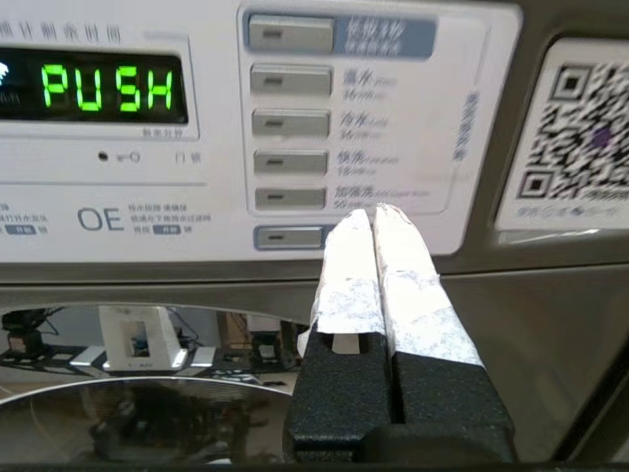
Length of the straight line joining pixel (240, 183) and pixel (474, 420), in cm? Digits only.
13.9
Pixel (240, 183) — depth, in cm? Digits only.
18.2
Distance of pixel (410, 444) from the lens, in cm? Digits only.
6.0
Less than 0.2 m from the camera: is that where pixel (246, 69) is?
Yes
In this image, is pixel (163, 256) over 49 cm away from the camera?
No
